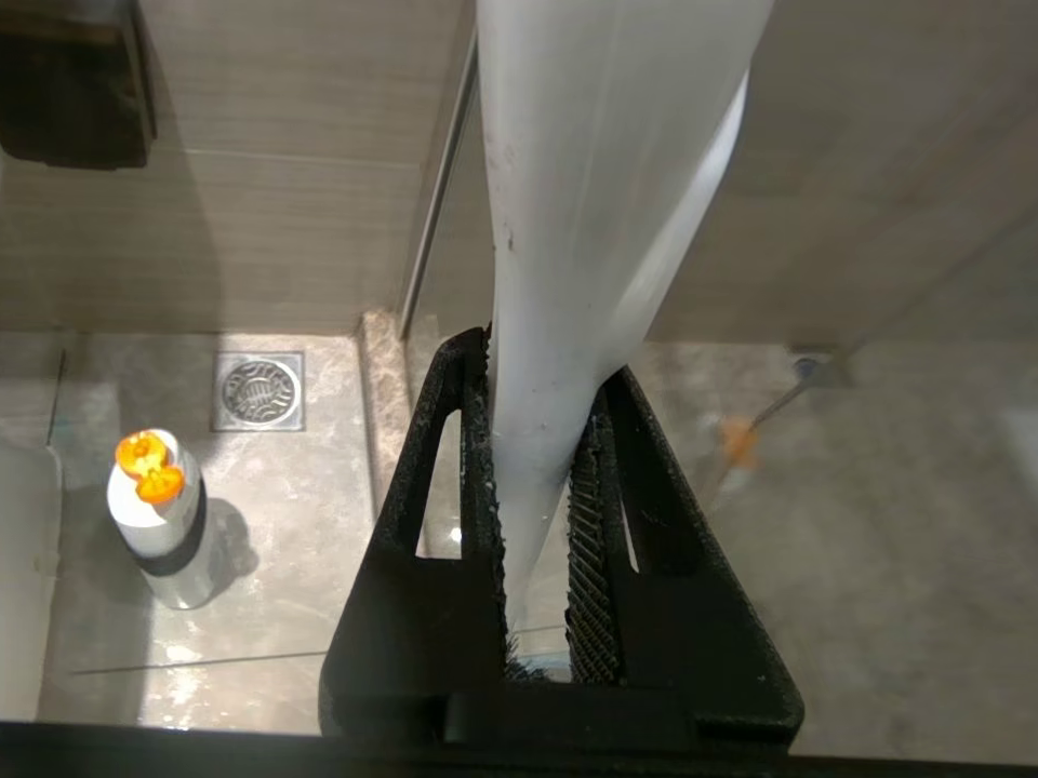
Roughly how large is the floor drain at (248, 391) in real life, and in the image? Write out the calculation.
Actual span ~ 9.6 cm
Edges: (214, 391), (302, 391)
Span in the image = 302 - 214 = 88 px
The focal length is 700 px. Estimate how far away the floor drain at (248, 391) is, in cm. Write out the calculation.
Distance = focal length * actual span / span in the image = 700 * 9.6 / 88 = 76.4 cm
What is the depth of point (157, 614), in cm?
65.2
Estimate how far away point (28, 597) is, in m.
0.59
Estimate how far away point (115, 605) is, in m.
0.65
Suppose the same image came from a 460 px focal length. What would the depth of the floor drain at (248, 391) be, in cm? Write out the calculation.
Distance = focal length * actual span / span in the image = 460 * 9.6 / 88 = 50.2 cm
